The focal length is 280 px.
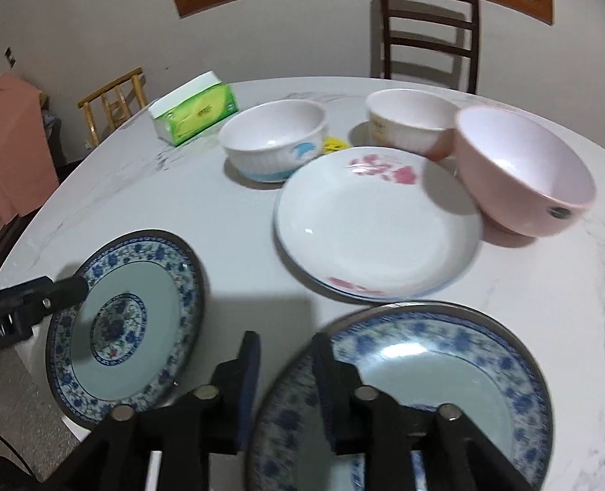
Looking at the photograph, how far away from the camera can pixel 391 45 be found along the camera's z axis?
32.55 inches

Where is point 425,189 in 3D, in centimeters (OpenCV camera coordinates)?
(12.0, -5.6, 24.9)

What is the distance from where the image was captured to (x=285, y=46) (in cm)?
93.6

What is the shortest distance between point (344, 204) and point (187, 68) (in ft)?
4.283

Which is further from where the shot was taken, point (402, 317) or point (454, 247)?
point (454, 247)

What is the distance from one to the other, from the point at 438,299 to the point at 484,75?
43.54 inches

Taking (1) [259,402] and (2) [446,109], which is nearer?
(1) [259,402]

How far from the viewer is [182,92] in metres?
0.393

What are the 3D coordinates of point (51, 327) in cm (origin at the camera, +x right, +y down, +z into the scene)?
(-26.2, 8.1, 19.3)

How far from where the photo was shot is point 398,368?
15.7 centimetres

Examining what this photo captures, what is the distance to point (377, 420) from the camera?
6.4 cm

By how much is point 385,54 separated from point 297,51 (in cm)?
36.5

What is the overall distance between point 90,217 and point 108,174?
0.127m

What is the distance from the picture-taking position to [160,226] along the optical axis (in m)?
0.287

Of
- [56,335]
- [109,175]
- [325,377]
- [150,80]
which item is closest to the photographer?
[325,377]

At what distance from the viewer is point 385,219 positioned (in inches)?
9.60

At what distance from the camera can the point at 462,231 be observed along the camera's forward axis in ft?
0.676

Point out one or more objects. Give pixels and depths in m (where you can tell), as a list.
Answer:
- cream bowl (412,119): 0.313 m
- pink bowl (525,169)
- dark wooden chair (430,33)
- green tissue pack (194,110): 0.395 m
- light wooden chair (115,99): 1.109 m
- blue dolphin (273,143)
